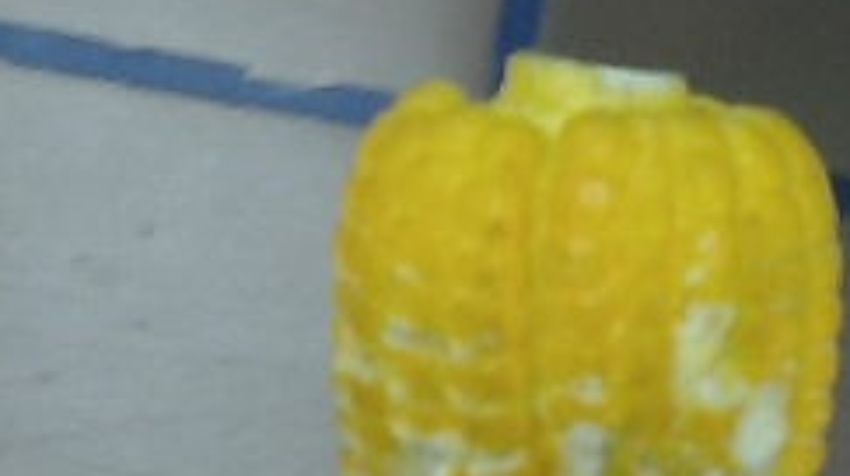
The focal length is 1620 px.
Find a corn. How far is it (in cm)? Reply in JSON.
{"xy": [585, 334], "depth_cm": 14.3}
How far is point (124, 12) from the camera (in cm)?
38.5
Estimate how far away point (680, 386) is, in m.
0.146
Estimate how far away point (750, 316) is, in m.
0.147
